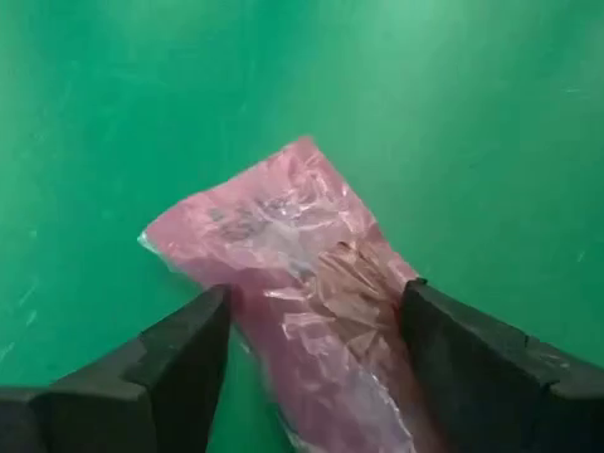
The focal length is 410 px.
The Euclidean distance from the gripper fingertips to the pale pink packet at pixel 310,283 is 0.7 centimeters.
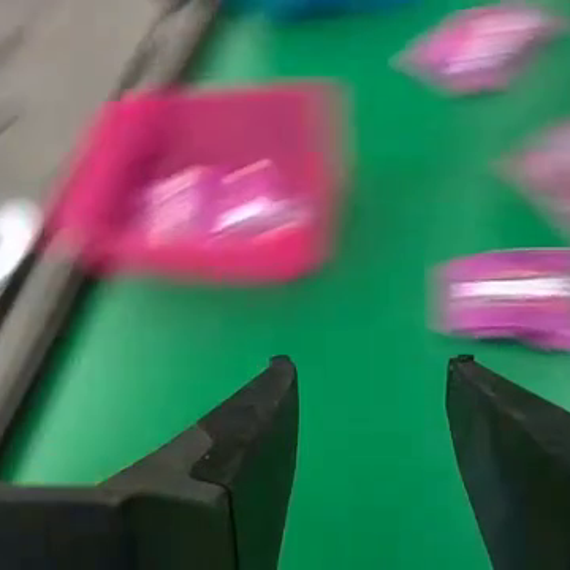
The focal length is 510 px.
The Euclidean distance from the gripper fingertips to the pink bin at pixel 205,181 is 33.7 centimeters.
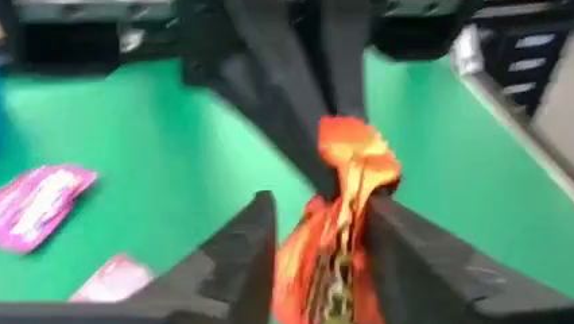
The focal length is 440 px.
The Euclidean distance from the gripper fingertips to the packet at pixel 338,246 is 1.1 centimeters.
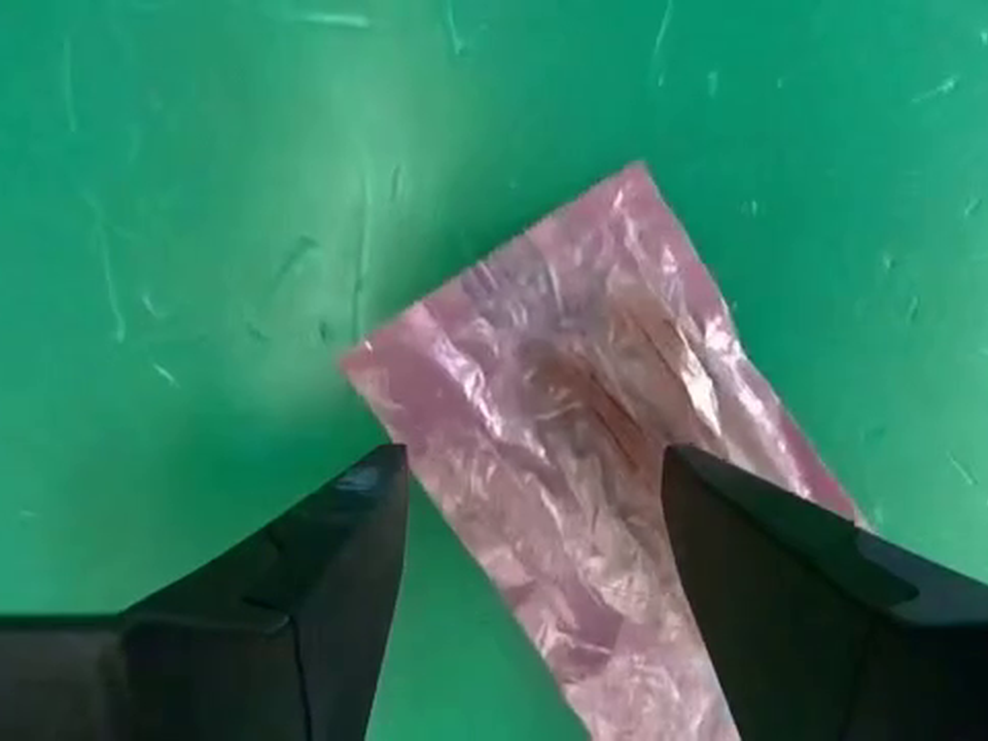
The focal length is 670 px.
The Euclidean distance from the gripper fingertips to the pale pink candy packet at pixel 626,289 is 3.6 centimeters.
